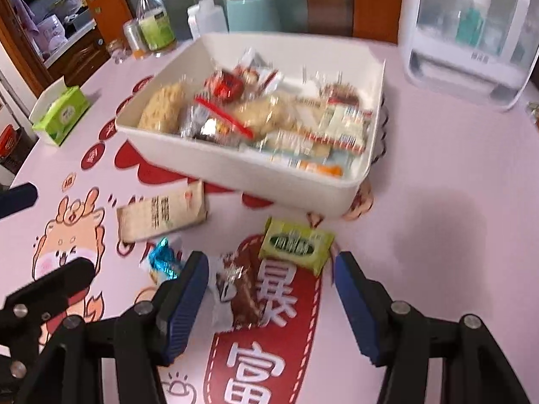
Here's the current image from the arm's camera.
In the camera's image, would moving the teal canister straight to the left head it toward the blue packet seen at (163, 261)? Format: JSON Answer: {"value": "yes"}
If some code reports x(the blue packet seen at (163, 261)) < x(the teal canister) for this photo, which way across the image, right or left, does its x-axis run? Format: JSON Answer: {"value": "right"}
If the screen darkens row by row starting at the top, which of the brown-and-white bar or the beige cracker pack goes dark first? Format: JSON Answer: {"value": "the beige cracker pack"}
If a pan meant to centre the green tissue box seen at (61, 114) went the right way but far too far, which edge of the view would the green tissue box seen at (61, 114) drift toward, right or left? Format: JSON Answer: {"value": "right"}
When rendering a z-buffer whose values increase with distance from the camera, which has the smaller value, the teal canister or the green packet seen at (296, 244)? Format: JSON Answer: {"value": "the green packet"}
